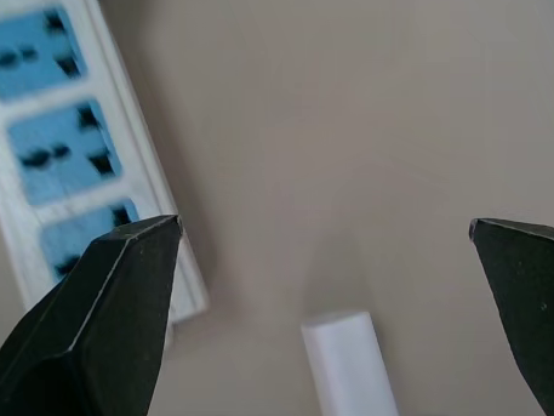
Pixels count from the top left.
In camera coordinates, the charger located at [352, 374] has a depth of 18.3 centimeters.
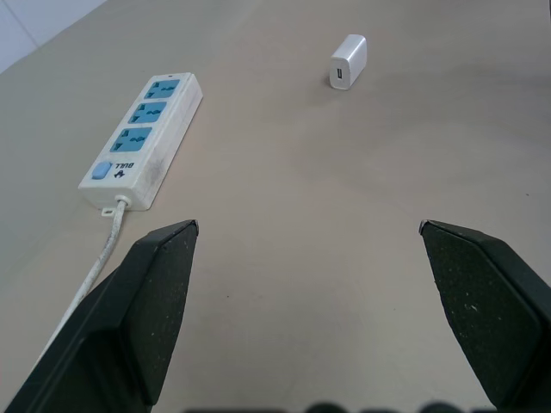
In camera coordinates, the strip located at [144, 139] has a depth of 30.3 centimeters.
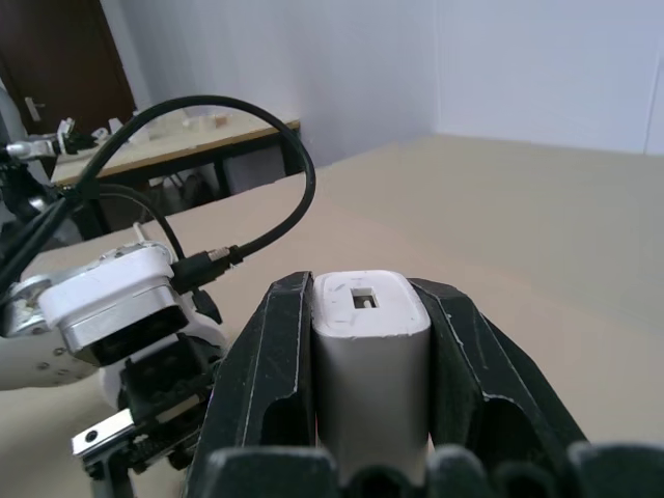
In camera coordinates, the white charger located at [371, 342] has a depth of 7.1 centimeters.
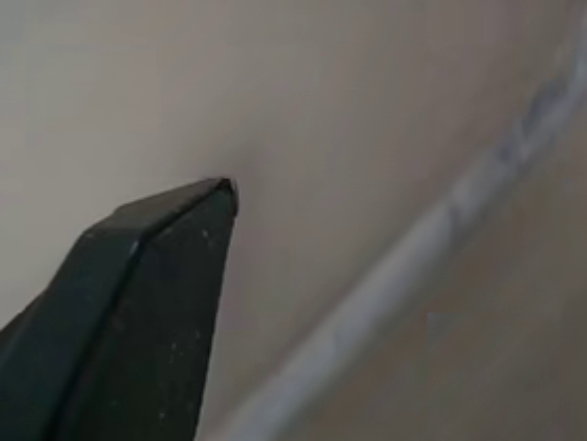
In camera coordinates, the surface at [265, 171] has a depth of 11.0 centimeters.
